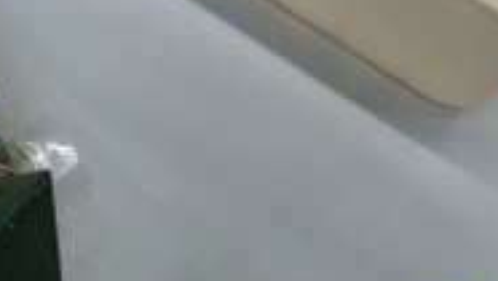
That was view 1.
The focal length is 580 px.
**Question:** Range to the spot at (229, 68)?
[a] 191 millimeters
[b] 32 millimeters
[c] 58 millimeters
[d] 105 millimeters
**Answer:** a

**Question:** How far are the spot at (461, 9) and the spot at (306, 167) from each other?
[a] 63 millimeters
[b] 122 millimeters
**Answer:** a

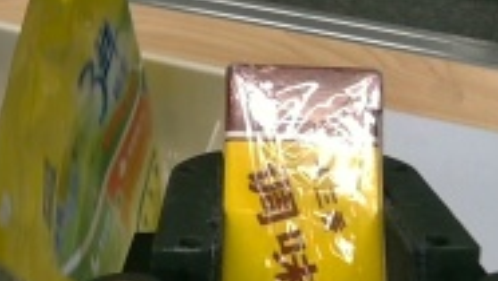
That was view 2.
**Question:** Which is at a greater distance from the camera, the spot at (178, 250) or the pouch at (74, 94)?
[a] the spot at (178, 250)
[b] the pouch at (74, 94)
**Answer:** b

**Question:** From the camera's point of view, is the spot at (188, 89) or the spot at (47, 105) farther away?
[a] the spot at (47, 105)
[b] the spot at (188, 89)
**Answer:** b

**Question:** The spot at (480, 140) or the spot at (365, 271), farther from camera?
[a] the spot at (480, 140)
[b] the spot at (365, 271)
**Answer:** a

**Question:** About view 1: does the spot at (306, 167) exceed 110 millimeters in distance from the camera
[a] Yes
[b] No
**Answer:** a

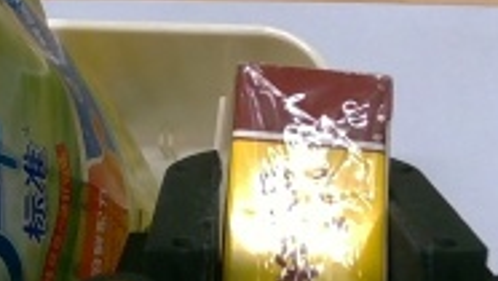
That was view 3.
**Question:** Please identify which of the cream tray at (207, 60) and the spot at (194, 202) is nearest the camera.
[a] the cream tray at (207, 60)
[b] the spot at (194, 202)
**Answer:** b

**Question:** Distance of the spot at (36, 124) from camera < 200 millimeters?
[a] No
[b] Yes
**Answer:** b

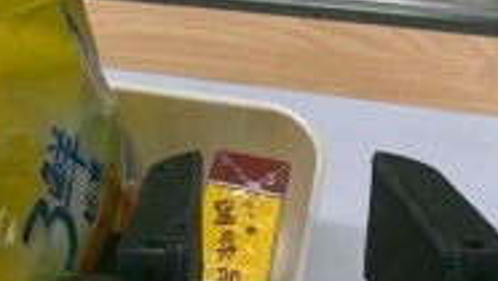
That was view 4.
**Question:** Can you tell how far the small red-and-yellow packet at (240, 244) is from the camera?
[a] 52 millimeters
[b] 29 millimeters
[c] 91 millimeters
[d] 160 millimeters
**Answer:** d

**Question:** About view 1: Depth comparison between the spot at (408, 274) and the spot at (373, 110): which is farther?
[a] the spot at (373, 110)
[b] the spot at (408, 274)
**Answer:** a

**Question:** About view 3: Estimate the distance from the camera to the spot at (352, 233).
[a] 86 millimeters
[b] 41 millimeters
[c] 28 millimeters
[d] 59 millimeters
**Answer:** a

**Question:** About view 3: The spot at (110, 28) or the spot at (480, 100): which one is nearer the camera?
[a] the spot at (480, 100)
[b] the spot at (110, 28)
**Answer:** b

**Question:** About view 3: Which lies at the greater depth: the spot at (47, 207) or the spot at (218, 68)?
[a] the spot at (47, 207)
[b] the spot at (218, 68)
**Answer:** b

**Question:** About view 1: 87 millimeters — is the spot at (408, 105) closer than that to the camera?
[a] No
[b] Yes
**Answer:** a

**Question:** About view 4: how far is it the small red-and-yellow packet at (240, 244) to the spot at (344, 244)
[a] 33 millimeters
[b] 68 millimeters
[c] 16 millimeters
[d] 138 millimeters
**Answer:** d

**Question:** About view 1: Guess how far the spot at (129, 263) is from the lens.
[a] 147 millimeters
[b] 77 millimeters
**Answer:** a

